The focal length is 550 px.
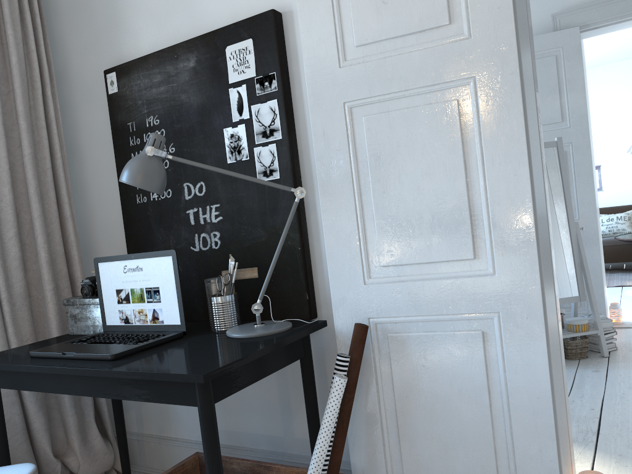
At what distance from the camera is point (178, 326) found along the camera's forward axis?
1956 mm

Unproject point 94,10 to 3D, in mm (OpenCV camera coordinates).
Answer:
(-1039, -1109, 2563)

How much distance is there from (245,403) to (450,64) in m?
1.57

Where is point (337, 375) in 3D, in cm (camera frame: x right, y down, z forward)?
(6, 39, 164)

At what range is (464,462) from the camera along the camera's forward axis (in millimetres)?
1754

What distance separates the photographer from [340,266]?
185cm

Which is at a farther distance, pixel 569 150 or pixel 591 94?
pixel 591 94

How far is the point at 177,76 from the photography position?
7.47 feet

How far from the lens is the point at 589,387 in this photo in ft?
10.1

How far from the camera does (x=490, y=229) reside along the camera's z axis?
1668mm

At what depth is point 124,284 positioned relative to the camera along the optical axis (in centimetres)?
208

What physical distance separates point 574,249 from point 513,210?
7.92ft

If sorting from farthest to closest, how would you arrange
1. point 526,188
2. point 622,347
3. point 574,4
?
1. point 574,4
2. point 622,347
3. point 526,188

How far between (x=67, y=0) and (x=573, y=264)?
342 cm

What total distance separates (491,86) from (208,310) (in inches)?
49.8

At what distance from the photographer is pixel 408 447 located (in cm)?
182

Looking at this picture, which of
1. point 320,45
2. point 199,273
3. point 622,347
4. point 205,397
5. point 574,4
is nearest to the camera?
point 205,397

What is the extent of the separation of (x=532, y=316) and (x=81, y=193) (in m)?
2.18

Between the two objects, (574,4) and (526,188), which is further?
(574,4)

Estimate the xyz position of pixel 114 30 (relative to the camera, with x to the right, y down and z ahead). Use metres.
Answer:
(-0.92, -0.99, 2.51)

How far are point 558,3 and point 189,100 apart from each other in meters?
3.42

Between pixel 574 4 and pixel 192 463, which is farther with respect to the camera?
pixel 574 4

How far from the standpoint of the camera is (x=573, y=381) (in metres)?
3.23
